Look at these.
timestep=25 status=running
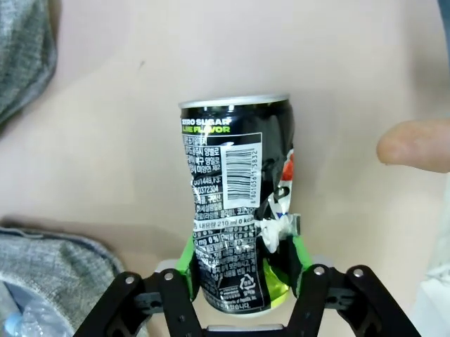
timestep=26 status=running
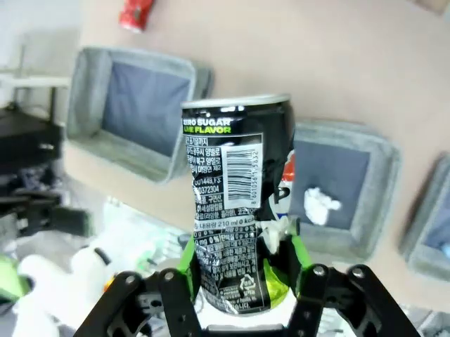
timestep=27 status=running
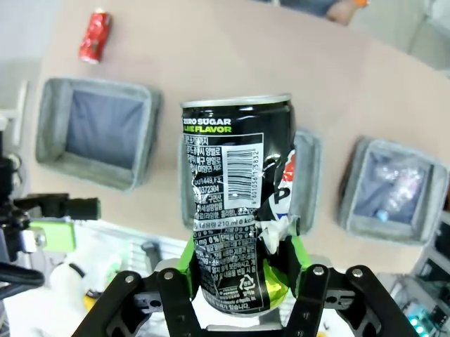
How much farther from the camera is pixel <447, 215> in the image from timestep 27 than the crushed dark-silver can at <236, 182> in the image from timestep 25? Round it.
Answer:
1.04 m
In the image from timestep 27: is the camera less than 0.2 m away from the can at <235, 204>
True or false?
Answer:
true
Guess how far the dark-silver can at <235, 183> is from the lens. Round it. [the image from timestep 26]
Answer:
0.11 m
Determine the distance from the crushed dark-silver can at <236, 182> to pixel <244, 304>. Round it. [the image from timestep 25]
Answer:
0.06 m
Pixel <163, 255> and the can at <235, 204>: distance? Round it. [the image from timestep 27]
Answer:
0.74 m
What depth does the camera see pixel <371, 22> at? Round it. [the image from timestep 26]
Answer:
0.35 m
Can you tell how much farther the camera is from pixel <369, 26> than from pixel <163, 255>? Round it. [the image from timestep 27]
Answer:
0.50 m
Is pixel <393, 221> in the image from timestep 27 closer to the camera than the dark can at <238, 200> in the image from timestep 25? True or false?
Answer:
false
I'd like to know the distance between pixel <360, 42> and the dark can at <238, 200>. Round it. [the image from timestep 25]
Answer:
0.11 m
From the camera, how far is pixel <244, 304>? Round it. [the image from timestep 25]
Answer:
0.12 m
